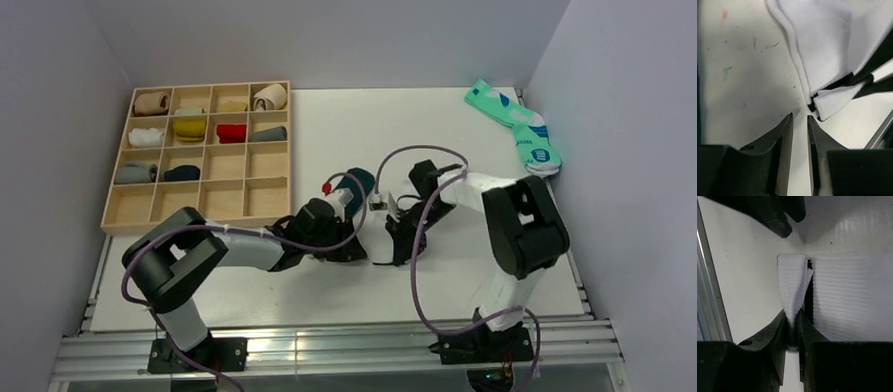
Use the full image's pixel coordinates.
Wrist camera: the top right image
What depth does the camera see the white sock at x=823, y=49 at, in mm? 171 millimeters.
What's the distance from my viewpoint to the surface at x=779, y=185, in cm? 7.6 centimeters.
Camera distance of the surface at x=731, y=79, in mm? 126 millimeters.
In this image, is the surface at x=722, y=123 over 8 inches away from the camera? No.
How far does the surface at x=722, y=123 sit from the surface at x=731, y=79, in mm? 35 millimeters.
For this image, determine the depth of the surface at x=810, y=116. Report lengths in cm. 13.6 centimeters.
